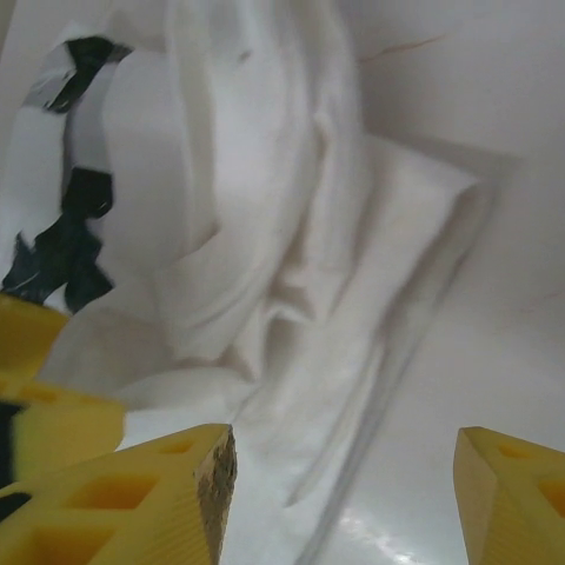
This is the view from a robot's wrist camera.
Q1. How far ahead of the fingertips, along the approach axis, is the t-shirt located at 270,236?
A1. 8.6 cm.

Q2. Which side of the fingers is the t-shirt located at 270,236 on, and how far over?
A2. Just about 2.7 cm to the left.

